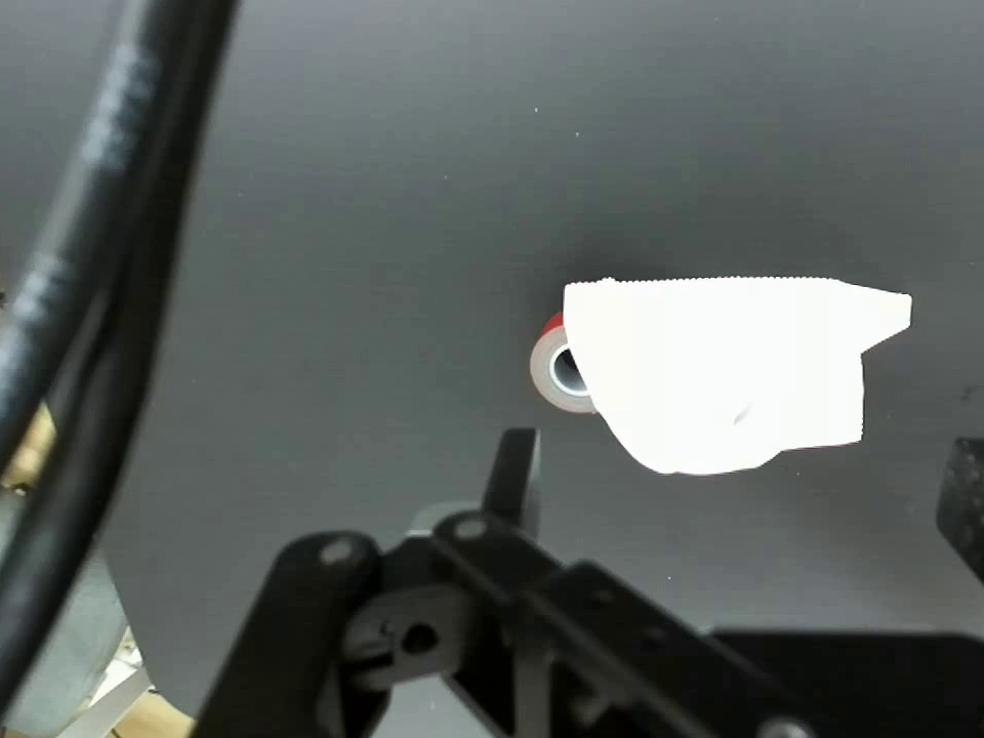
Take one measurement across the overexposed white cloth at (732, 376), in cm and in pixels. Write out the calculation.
True size ≈ 14.9 cm
Edges: (581, 376), (861, 376)
Apparent size = 861 - 581 = 280 px
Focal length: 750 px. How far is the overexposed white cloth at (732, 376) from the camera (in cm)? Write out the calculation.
Depth = focal length × true size / apparent size = 750 × 14.9 / 280 = 39.9 cm
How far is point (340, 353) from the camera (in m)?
0.432
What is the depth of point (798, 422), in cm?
41.7
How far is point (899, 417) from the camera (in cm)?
41.1
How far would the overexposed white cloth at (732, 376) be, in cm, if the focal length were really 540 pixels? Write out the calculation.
Depth = focal length × true size / apparent size = 540 × 14.9 / 280 = 28.7 cm
